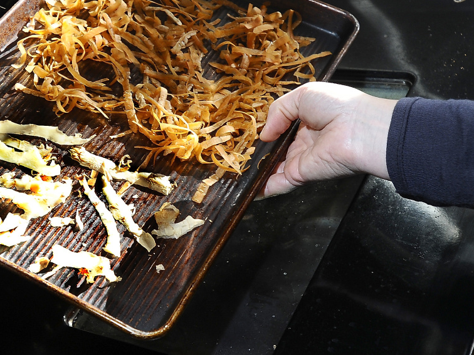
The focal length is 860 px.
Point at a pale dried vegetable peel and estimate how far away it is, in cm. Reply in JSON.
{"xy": [120, 173], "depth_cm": 76.9}
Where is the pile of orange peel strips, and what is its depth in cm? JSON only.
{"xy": [165, 61], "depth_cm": 85.1}
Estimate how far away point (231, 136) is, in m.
0.799
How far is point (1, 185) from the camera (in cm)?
76.3
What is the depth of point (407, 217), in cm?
76.5
